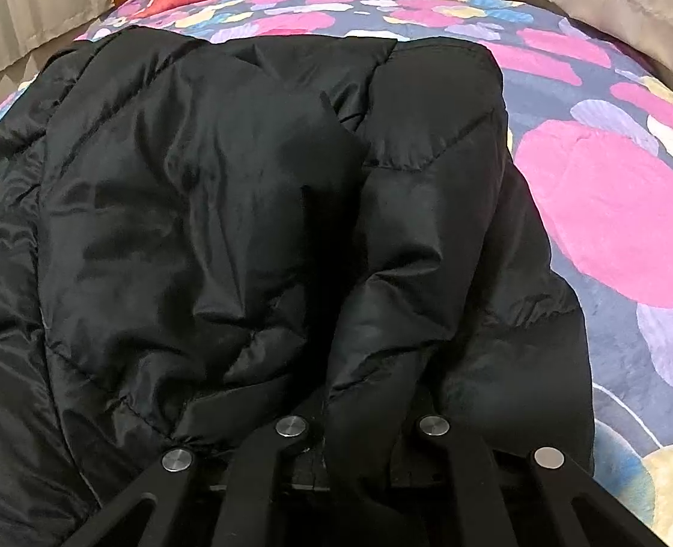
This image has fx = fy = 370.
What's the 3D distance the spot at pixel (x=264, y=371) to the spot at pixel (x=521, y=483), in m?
0.073 m.
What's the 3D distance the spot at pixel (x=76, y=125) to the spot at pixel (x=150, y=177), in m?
0.044 m.
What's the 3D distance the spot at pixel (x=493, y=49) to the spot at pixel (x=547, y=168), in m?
0.255 m.
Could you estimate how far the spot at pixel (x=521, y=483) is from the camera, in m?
0.062 m.
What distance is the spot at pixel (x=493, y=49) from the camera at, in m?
0.349 m.
